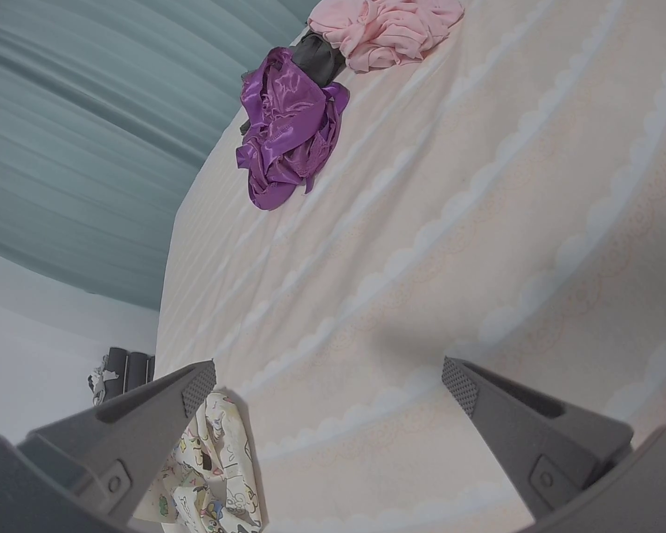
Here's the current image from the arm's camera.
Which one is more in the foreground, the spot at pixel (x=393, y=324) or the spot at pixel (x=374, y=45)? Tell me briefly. It looks like the spot at pixel (x=393, y=324) is nearer.
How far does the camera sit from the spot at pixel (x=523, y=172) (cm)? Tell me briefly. Maybe 12.5 centimetres.
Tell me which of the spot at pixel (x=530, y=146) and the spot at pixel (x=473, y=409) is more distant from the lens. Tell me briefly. The spot at pixel (x=530, y=146) is further.
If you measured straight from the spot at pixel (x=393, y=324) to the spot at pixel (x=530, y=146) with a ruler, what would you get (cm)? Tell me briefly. My estimate is 15.6 centimetres.
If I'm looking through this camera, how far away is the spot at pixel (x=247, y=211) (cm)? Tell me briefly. It's roughly 41.4 centimetres from the lens.
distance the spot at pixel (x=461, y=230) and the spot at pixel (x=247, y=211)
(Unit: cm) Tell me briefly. It's about 36.6 centimetres.
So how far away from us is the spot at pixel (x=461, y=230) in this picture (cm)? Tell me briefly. I'd estimate 14.9 centimetres.
